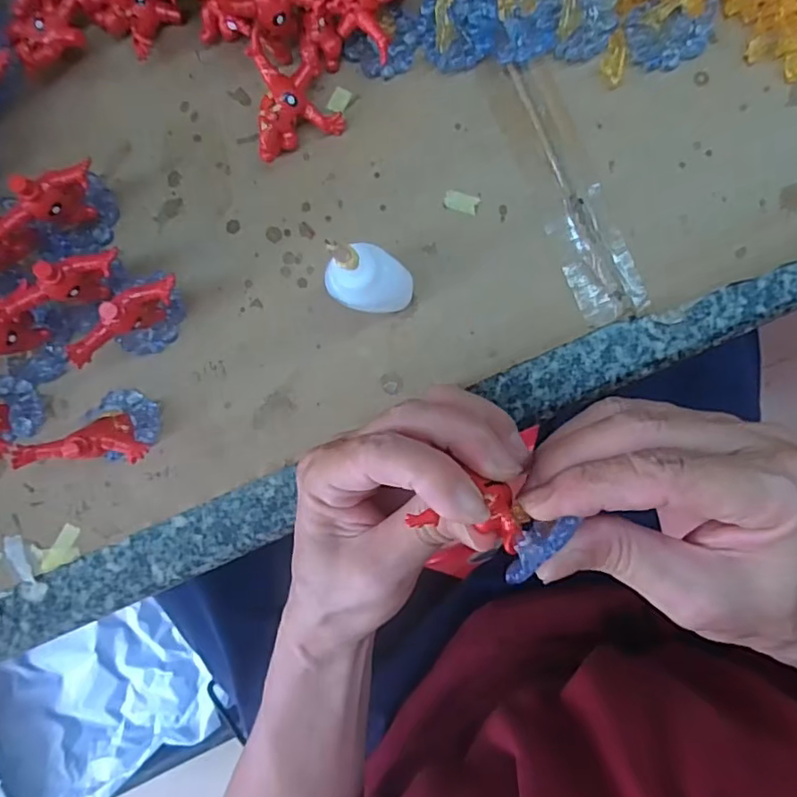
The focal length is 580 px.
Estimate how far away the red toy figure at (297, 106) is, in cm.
25.5
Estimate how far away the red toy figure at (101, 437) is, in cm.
25.4
